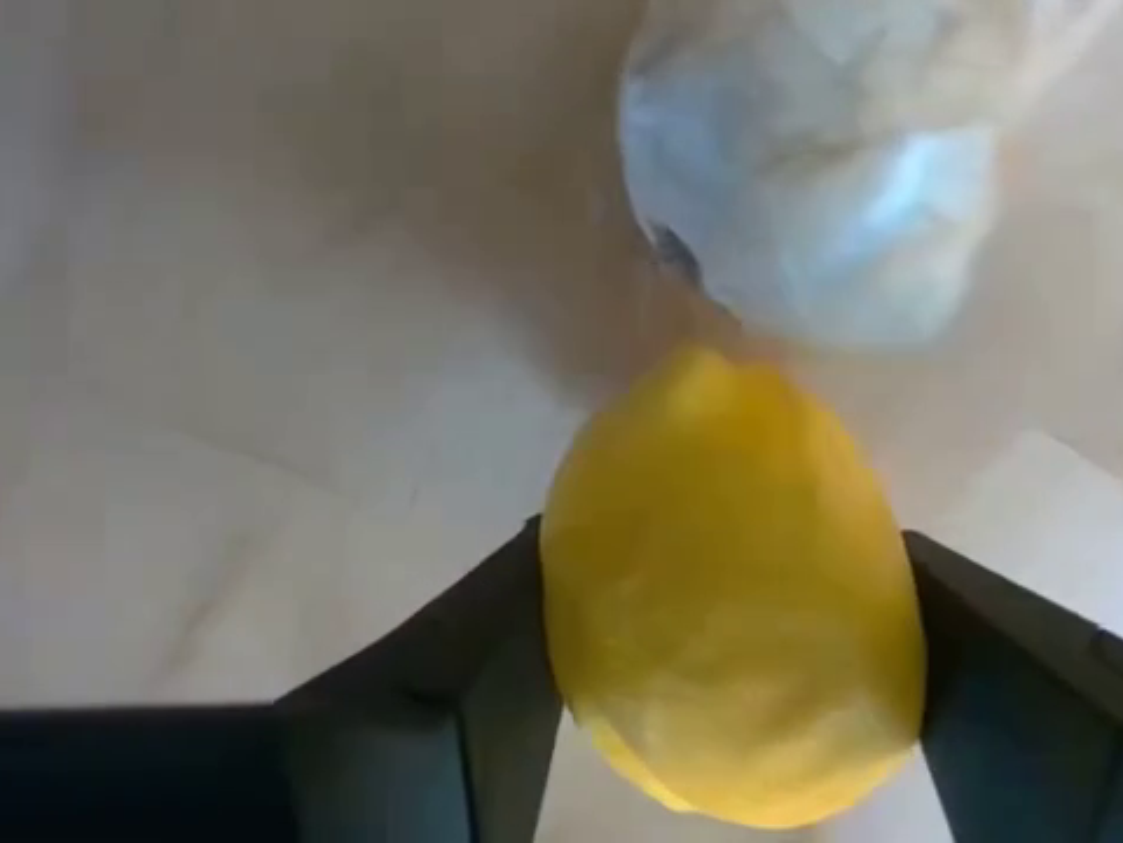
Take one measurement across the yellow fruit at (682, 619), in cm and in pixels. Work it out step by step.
Physical size ≈ 4.3 cm
Edges: (557, 682), (890, 516)
Apparent size = √((890 − 557)² + (682 − 516)²) = 372 px
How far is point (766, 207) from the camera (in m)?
0.086
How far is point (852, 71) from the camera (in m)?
0.085
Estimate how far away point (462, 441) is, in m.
0.128
